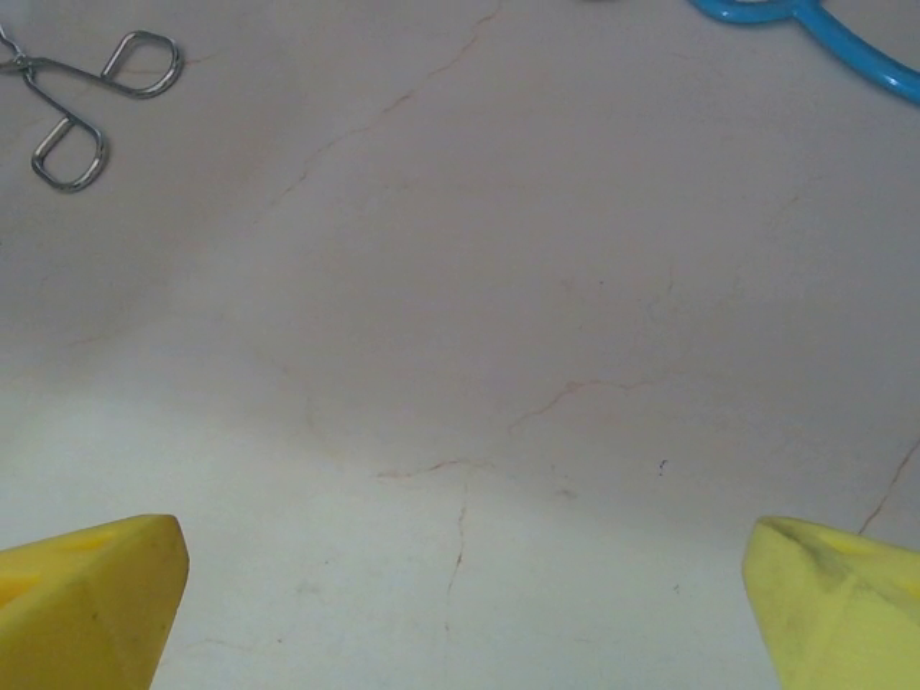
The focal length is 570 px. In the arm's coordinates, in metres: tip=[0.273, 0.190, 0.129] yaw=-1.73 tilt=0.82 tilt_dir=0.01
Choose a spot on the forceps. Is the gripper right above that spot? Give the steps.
Forceps: at (26, 63)
Going straight down, the gripper lands at: (523, 546)
Error right in the picture ~ -0.289 m
Error up in the picture ~ 0.273 m
Picture right, in the arm's axes = (cos(yaw), sin(yaw)) = (cos(-1.73), sin(-1.73)) = (-0.159, -0.987)
Picture up, in the arm's axes = (-sin(yaw), cos(yaw)) = (0.987, -0.159)
Move = error right * picture right + error up * picture up = -0.289 * (-0.159, -0.987) + 0.273 * (0.987, -0.159) = (0.315, 0.242) m
Goal = tip + move = (0.273, 0.190) + (0.315, 0.242) = (0.588, 0.432) m
Length of the move = sqrt(0.315**2 + 0.242**2) = 0.397 m
Lined up (within 0.02 m)? 0.397 >= 0.02, so no
